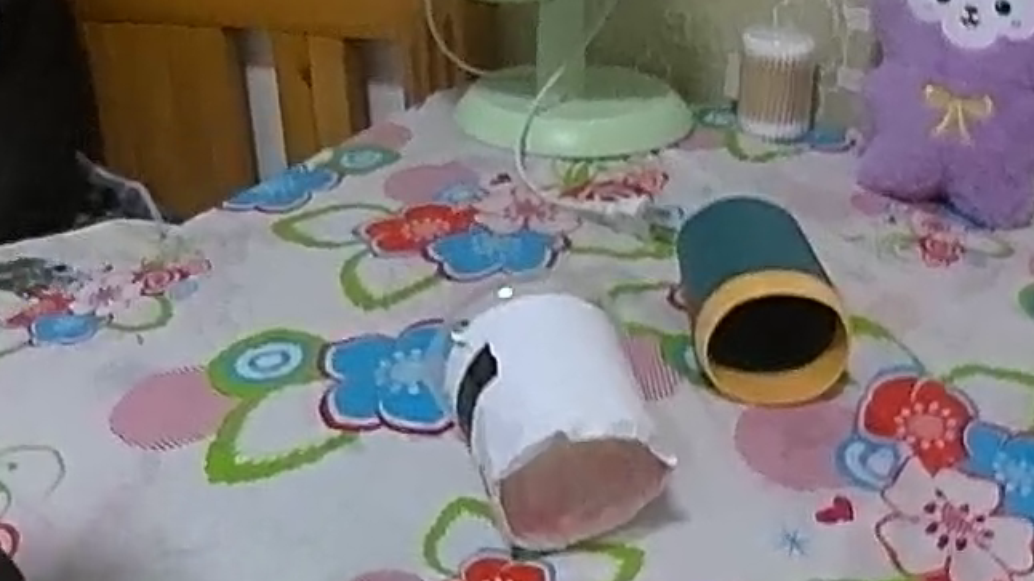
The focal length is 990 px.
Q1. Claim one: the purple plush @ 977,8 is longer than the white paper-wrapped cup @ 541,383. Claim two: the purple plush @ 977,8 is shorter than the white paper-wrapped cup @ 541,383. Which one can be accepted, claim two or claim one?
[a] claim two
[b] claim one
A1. [b]

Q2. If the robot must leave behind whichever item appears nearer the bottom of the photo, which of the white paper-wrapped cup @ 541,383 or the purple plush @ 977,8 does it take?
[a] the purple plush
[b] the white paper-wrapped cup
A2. [a]

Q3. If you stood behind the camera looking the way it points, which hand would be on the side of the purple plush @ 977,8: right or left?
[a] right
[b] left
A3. [a]

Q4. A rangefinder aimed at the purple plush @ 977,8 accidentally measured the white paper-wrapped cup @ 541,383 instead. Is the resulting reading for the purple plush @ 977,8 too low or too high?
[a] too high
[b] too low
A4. [b]

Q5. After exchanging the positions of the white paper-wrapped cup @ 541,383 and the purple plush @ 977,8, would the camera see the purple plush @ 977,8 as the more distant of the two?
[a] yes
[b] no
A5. [b]

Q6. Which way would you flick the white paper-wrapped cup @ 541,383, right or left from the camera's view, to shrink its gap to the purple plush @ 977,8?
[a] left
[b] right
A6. [b]

